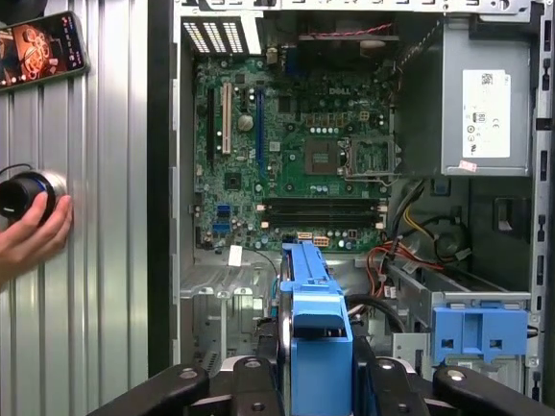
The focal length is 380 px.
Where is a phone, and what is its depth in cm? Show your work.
Position in the image: (30, 50)
Endpoints: (19, 23), (33, 81)
Size in the image = √((33 - 19)² + (81 - 23)²) = 60 px
Real size ≈ 7.5 cm
Depth = focal length · real size / size in the image = 380 · 7.5 / 60 = 47.5 cm
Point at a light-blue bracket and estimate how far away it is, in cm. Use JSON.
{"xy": [479, 333], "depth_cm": 33.3}
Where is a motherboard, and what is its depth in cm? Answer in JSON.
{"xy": [302, 147], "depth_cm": 47.7}
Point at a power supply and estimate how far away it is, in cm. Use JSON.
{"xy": [479, 109], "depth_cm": 33.6}
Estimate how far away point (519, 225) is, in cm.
33.9
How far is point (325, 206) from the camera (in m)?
0.475
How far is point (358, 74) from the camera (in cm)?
47.7
